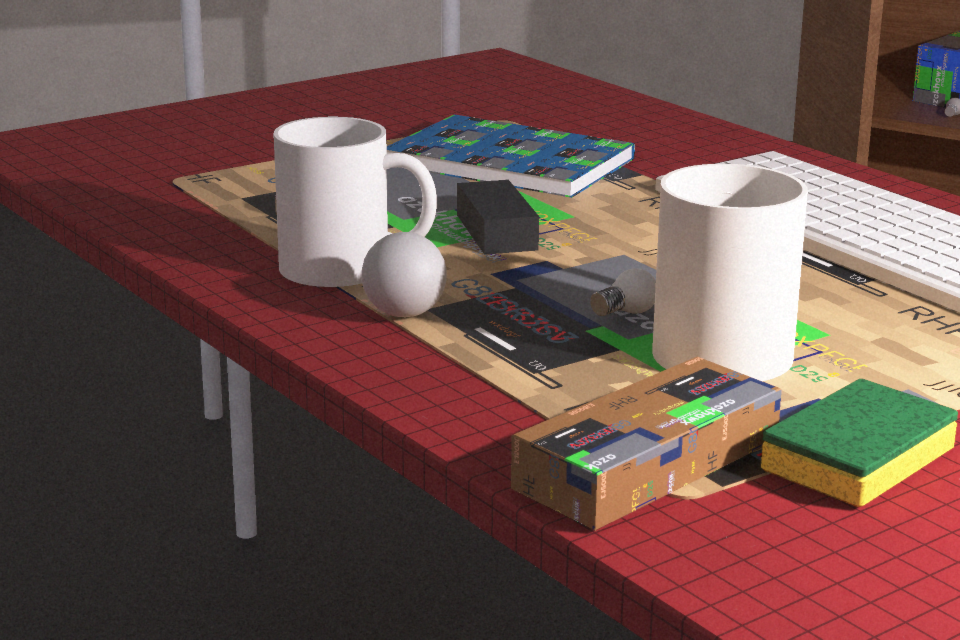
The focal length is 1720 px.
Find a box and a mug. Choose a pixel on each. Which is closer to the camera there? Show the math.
Box: at (643, 441), depth ≈ 90.6 cm
Mug: at (336, 197), depth ≈ 117.4 cm
Comparison: 90.6 < 117.4
Closer: box
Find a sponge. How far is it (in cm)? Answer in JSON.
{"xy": [858, 441], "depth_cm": 92.8}
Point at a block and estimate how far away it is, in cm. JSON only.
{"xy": [497, 217], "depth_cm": 125.7}
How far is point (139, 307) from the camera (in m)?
3.09
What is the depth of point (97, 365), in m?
2.85
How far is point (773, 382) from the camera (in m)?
1.06
